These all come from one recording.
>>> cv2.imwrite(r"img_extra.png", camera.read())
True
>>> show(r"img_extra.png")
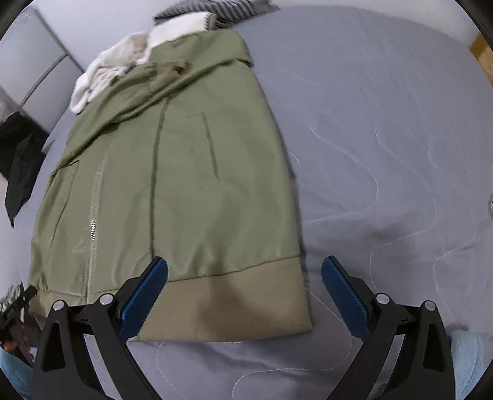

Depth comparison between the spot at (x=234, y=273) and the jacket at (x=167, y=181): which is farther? the jacket at (x=167, y=181)
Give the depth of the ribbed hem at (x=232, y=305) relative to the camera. 13.3 centimetres
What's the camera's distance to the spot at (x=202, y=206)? 17.6 centimetres
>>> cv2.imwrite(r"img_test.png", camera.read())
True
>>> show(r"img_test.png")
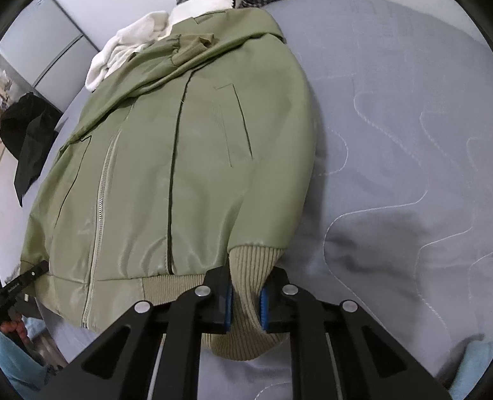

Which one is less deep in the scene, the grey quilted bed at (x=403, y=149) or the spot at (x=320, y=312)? the spot at (x=320, y=312)
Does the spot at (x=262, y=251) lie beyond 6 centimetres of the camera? yes
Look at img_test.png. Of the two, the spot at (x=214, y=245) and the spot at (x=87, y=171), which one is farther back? the spot at (x=87, y=171)
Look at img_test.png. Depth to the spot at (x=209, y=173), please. 16.2 centimetres
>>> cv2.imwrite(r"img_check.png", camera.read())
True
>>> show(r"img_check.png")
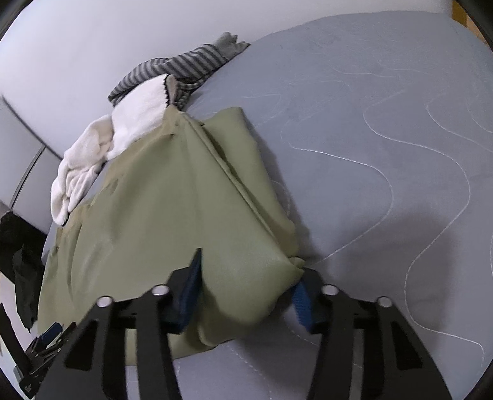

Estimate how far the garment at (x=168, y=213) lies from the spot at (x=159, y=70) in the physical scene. 38.6 centimetres
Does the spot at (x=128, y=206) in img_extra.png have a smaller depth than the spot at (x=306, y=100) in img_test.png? no
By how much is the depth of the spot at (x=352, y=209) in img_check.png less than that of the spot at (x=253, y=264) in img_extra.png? 2.6 centimetres
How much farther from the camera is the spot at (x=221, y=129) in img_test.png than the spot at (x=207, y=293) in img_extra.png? 3.9 centimetres
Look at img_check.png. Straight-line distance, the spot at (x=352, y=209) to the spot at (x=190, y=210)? 12.2 centimetres
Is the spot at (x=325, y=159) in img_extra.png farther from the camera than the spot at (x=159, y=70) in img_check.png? no
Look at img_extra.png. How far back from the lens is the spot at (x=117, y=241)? 18.5 centimetres
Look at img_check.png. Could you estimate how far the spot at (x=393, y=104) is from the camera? 13.7 centimetres
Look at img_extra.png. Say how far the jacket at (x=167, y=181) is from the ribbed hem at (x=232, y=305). 14.3 centimetres
